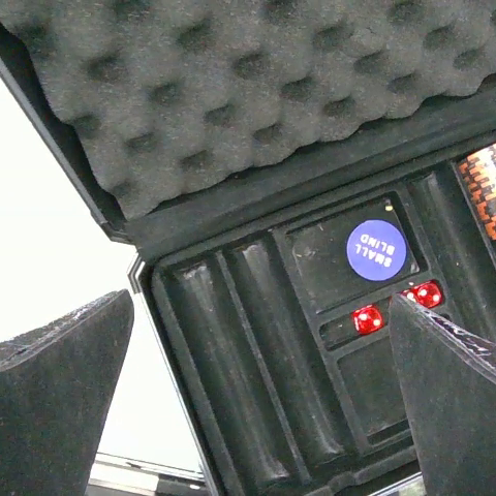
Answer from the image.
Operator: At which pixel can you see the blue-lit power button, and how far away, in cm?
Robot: blue-lit power button not found
Operator: Let's figure out how wide the button is.
Robot: approximately 4.8 cm
